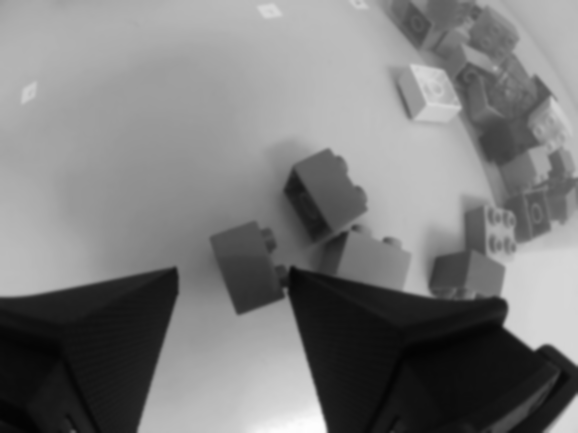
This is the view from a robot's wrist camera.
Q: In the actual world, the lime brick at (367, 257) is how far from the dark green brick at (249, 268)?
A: ~4.8cm
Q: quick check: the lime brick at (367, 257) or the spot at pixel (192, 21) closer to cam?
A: the lime brick at (367, 257)
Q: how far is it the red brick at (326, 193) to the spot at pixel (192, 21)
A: ~16.5cm
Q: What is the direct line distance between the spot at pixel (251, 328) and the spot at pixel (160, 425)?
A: ~7.5cm
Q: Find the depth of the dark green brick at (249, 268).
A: ~11.6cm
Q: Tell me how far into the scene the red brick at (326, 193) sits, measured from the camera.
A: ~11.6cm
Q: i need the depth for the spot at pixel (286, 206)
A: ~14.4cm
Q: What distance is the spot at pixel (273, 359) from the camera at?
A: ~12.7cm
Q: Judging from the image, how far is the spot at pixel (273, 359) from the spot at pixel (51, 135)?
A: ~18.8cm
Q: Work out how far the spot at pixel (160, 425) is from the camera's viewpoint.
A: ~10.9cm
